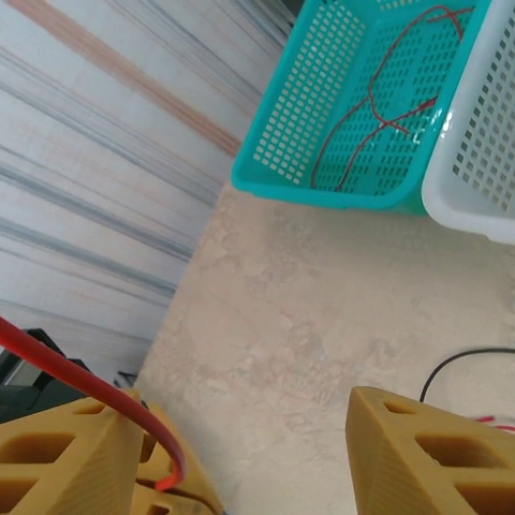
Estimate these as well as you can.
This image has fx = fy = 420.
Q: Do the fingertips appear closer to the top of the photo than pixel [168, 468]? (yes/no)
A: Yes.
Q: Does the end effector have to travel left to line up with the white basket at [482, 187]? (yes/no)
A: No.
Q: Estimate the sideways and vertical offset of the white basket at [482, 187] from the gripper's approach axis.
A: 19.9 cm right, then 3.6 cm down.
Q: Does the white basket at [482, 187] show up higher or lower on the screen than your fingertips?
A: Higher.
